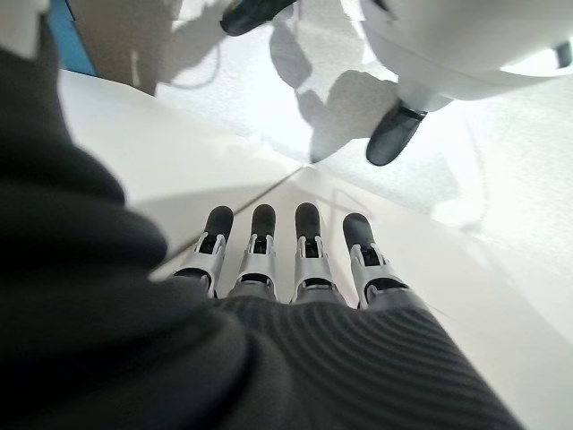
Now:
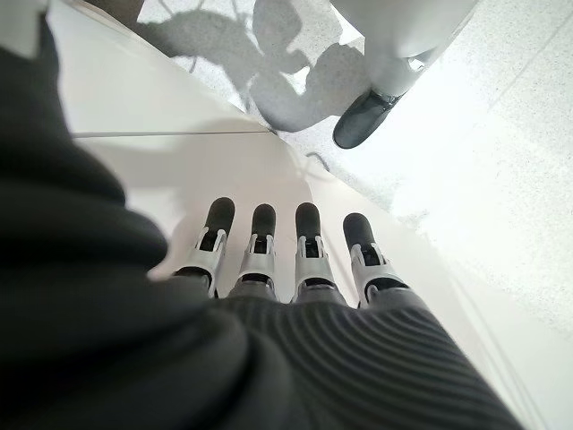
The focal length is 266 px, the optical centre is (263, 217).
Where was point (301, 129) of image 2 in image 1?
[329, 154]
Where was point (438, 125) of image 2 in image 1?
[475, 125]
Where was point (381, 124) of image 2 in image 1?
[414, 136]
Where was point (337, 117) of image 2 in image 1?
[366, 138]
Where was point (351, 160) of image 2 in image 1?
[389, 176]
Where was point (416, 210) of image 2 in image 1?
[471, 215]
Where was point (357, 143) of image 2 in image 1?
[392, 158]
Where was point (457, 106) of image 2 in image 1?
[492, 102]
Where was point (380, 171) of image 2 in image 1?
[422, 182]
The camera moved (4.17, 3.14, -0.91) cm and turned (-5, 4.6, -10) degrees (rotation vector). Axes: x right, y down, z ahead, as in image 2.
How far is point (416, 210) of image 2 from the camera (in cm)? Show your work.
Same point in image 1: (471, 215)
Lens distortion: small
Corrected for the turn = (471, 215) rotated by (5, -4.6, 10) degrees = (438, 225)
Parallax in x = 438 - 416 = 22 px
Pixels from centre = 438 - 263 = 175 px
Depth = (focal length * move right - pixels from centre * move ahead) / parallax = (266 * 4.17 - 175 * (-0.91)) / 22 = (1109.22 - (-159.25)) / 22 = 1268.47 / 22 = 57.7 cm
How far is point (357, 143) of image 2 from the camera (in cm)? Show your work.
Same point in image 1: (392, 158)
Lens distortion: small
Corrected for the turn = (392, 158) rotated by (5, -4.6, 10) degrees = (379, 157)
Parallax in x = 379 - 357 = 22 px
Pixels from centre = 379 - 263 = 116 px
Depth = (focal length * move right - pixels from centre * move ahead) / parallax = (266 * 4.17 - 116 * (-0.91)) / 22 = (1109.22 - (-105.56)) / 22 = 1214.78 / 22 = 55.2 cm
